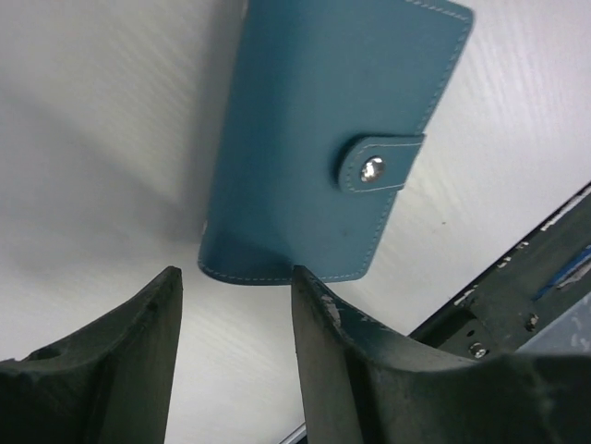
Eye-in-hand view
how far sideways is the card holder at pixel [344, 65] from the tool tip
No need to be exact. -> 3 cm right.
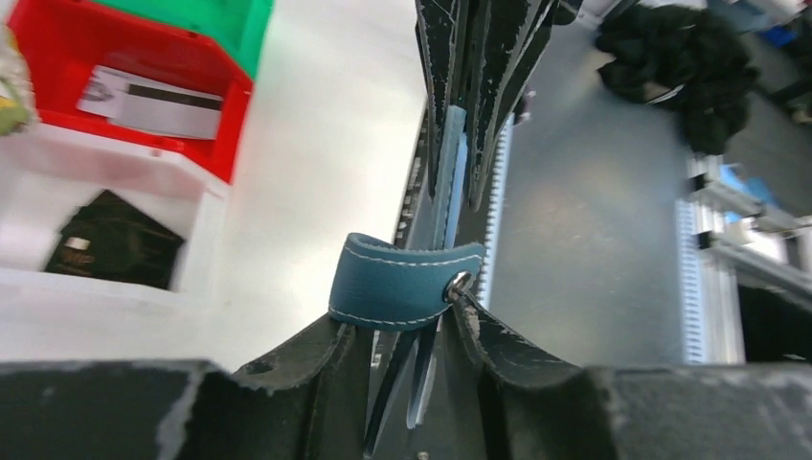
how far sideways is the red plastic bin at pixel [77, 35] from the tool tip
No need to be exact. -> 30 cm left.
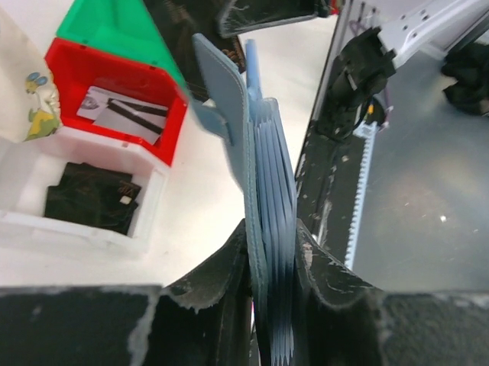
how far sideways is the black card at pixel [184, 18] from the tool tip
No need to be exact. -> 5 cm left.
